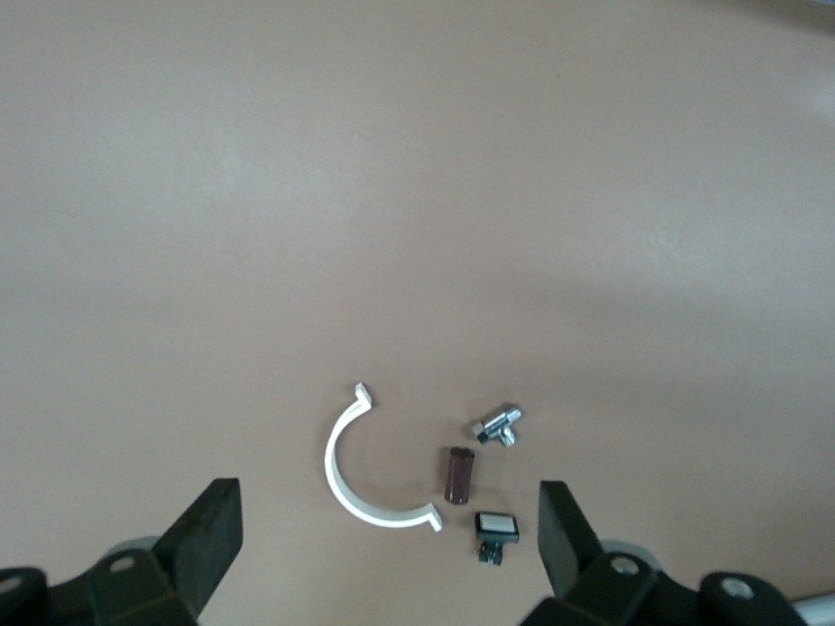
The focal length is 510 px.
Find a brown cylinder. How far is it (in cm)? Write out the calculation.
Location: (462, 457)
Edges: (455, 504), (463, 448)
Size in pixels = √((463 - 455)² + (504 - 448)²) = 57 px
Actual size ≈ 6.6 cm
Distance from the camera = focal length × actual size / size in pixels = 510 × 6.6 / 57 = 59.1 cm
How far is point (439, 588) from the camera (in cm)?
64.0
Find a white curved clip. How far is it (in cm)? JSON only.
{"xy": [384, 518], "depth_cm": 60.3}
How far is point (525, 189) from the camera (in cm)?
55.4
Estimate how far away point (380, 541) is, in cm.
62.8
